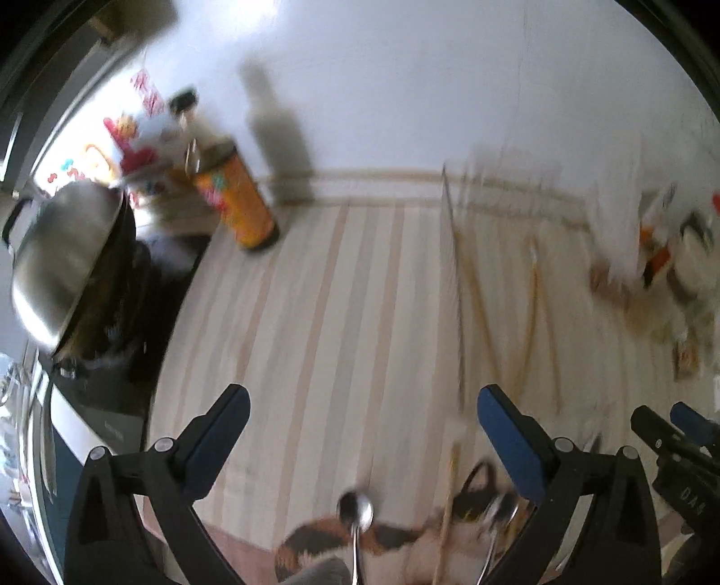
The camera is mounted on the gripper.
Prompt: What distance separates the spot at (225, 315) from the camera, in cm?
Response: Maybe 33.3 centimetres.

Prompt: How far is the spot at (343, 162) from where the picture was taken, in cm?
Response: 34.2 centimetres.

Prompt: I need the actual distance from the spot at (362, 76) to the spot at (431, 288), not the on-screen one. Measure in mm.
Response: 258 millimetres

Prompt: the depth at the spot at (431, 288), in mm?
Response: Approximately 315 millimetres.

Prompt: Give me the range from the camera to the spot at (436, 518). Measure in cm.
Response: Around 20.5 centimetres.

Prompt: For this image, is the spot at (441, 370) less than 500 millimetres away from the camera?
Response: Yes

